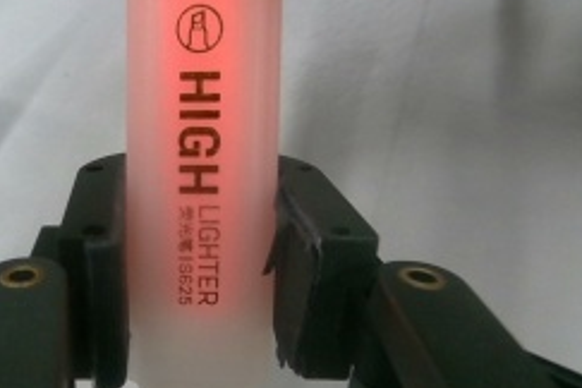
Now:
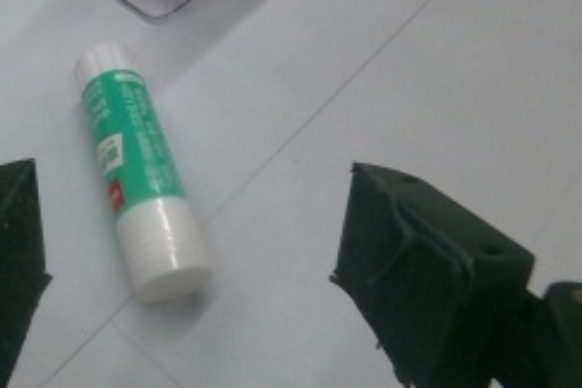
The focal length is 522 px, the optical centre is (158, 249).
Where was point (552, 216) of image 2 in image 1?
out of view
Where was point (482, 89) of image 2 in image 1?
hidden
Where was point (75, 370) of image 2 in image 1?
out of view
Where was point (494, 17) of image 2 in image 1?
hidden
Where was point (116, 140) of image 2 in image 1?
out of view
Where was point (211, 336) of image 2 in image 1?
out of view
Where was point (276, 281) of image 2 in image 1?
out of view
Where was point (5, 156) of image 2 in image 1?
out of view
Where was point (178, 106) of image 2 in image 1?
out of view
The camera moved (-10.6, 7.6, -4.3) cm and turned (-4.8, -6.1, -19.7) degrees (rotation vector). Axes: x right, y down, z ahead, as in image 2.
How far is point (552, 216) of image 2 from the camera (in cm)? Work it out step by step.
Same point in image 1: out of view, so can't triangulate
Depth ≈ 19.1 cm
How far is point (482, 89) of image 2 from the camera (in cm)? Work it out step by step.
Same point in image 1: hidden, so can't triangulate
Depth ≈ 21.8 cm
